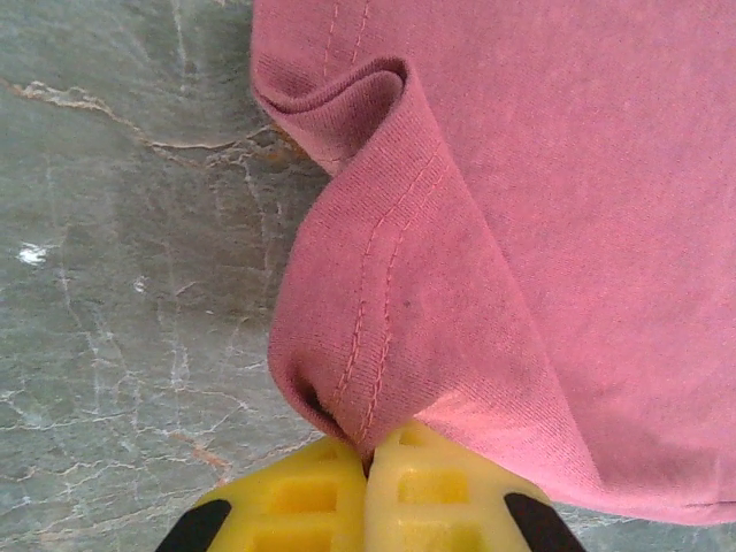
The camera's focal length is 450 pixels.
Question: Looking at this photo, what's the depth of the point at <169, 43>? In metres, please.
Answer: 0.086 m

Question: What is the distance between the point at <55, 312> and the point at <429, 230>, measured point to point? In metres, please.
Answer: 0.089 m

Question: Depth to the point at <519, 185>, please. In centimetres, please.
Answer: 12.0 cm

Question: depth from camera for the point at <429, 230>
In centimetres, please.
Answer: 11.5 cm

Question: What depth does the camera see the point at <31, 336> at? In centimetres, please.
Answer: 10.1 cm

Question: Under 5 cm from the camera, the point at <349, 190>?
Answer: no

